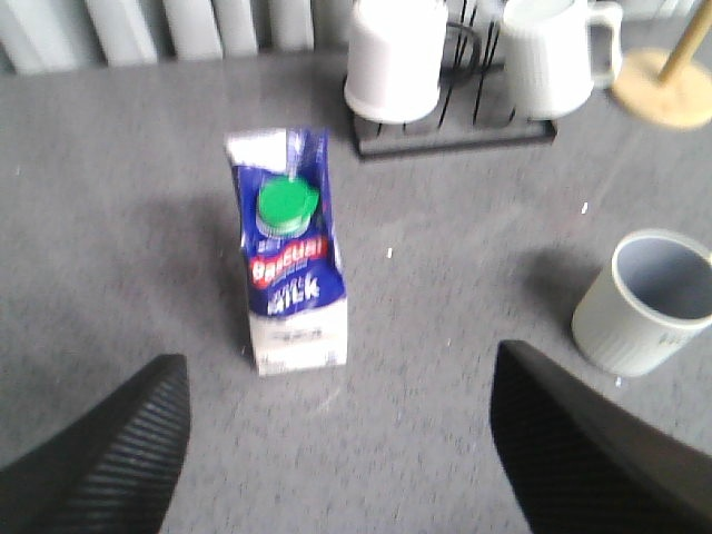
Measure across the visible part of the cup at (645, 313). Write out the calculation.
Actual span: about 12.4 cm
Endpoints: (608, 371), (693, 240)
Span in pixels = sqrt((693 - 608)^2 + (371 - 240)^2) = 156 px
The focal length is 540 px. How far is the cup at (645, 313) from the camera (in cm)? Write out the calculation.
Depth = focal length * actual span / span in pixels = 540 * 12.4 / 156 = 42.9 cm
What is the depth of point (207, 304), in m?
0.49
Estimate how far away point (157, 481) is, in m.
0.09
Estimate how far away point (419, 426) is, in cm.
43.2
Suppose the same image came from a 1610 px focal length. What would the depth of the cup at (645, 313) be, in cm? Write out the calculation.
Depth = focal length * actual span / span in pixels = 1610 * 12.4 / 156 = 128.0 cm
